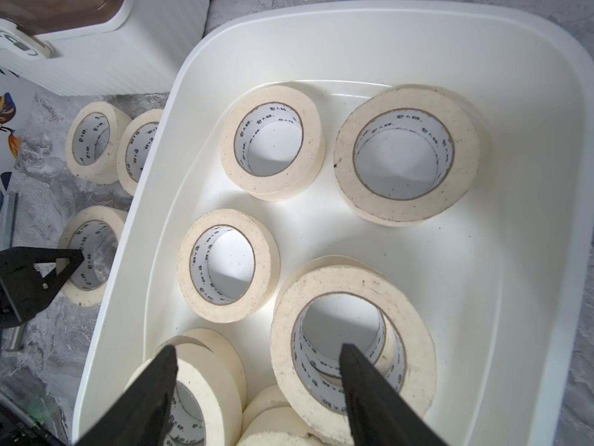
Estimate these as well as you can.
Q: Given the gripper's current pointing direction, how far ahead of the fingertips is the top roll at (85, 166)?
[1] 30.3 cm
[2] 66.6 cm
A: [1] 30.3 cm
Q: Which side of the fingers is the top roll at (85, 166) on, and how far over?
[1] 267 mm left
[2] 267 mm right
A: [1] 267 mm left
